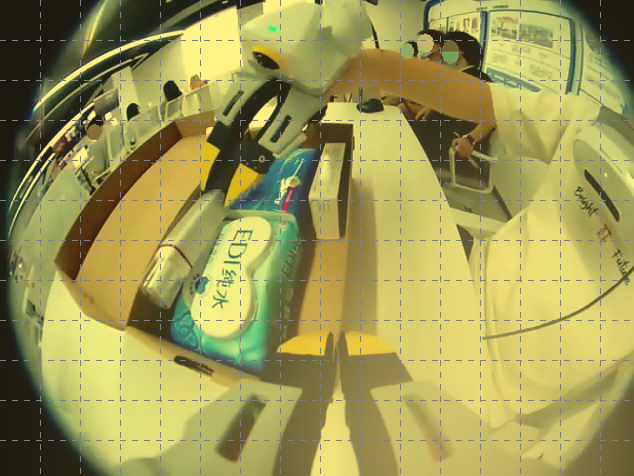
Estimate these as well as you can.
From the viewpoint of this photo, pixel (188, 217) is 147mm away.
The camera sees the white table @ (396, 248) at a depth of 238mm.
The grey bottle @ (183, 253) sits 134mm from the camera.
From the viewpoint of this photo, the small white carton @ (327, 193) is 194mm away.
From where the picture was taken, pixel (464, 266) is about 220mm away.
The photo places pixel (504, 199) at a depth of 1365mm.
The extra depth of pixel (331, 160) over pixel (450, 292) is 31mm.
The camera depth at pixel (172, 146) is 255mm.
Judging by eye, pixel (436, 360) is 157mm from the camera.
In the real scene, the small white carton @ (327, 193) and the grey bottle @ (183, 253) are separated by 138mm, point to point.
